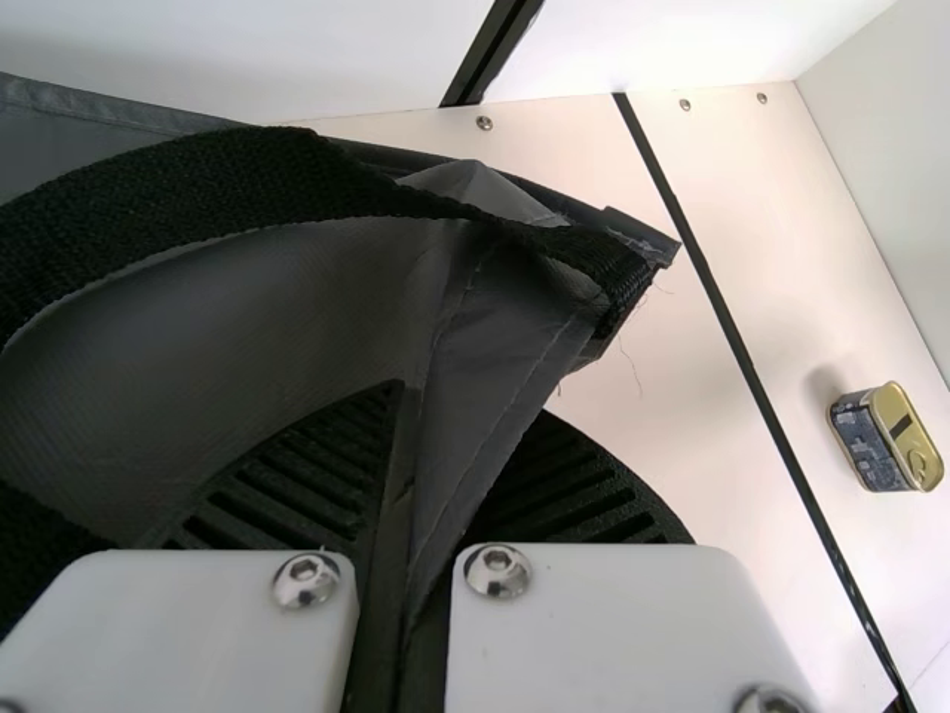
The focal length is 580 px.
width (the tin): 7.0cm
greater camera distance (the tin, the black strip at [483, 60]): the tin
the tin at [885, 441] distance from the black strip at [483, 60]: 48.6cm
